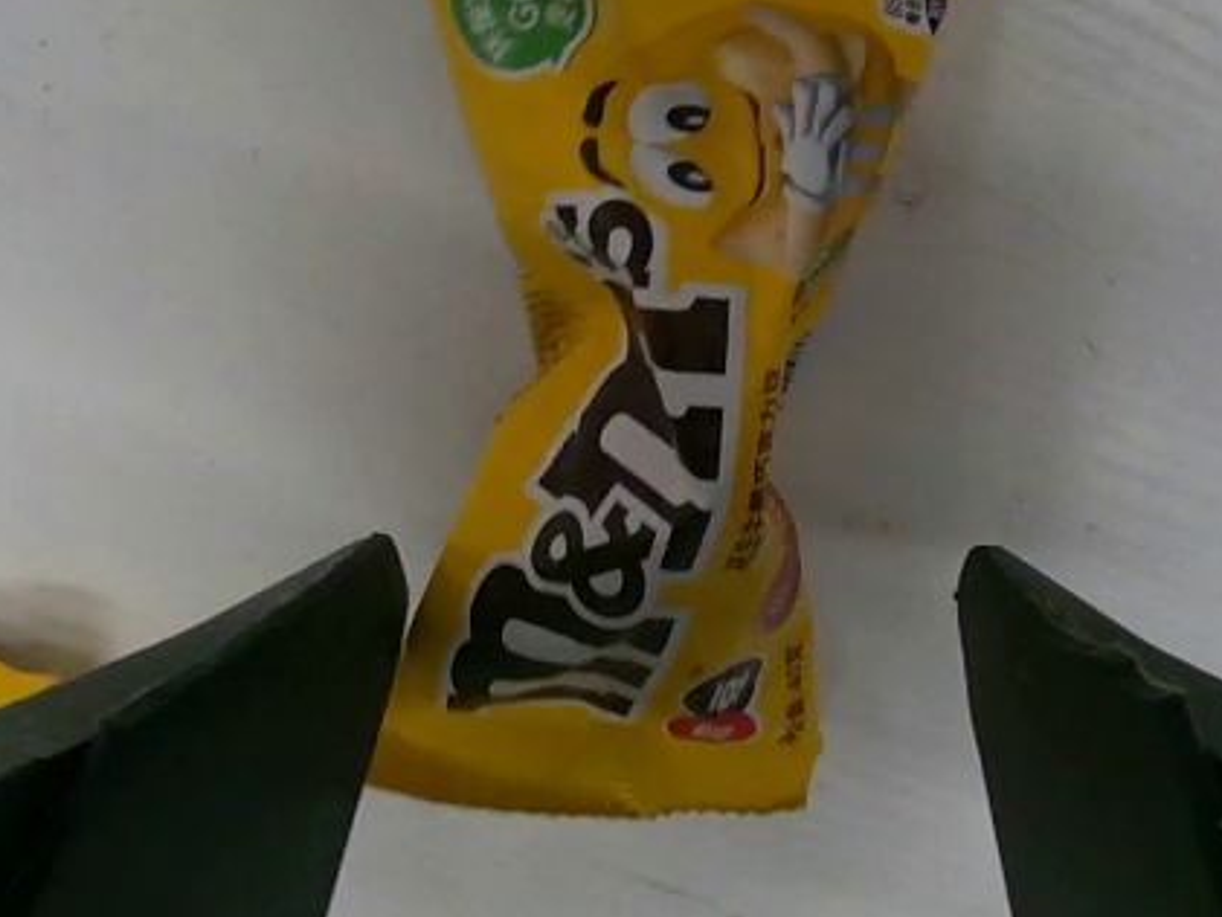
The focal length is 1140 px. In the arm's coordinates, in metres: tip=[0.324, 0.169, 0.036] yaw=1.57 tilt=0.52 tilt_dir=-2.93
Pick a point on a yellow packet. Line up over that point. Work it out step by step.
Yellow packet: at (669, 314)
Where the gripper would land: (678, 573)
Offset right in the picture ≈ 0.002 m
Offset up in the picture ≈ 0.038 m
Picture right, in the arm's axes = (cos(yaw), sin(yaw)) = (cos(1.57), sin(1.57)) = (0.001, 1.000)
Picture up, in the arm's axes = (-sin(yaw), cos(yaw)) = (-1.000, 0.001)
Move = offset right × picture right + offset up × picture up = 0.002 × (0.001, 1.000) + 0.038 × (-1.000, 0.001) = (-0.038, 0.002) m
Goal = tip + move = (0.324, 0.169) + (-0.038, 0.002) = (0.286, 0.171) m
Length of the move = √((-0.038)² + 0.002²) = 0.038 m
Lined up already (within 0.02 m)? 0.038 ≥ 0.02, so no
